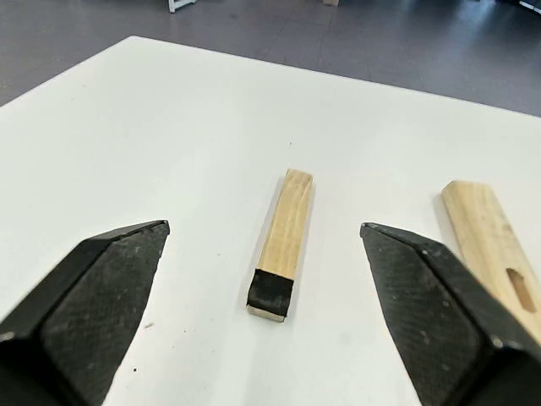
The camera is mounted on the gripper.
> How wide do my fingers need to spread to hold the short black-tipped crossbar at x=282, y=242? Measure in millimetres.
About 25 mm.
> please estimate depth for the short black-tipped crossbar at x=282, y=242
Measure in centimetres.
About 17.0 cm.
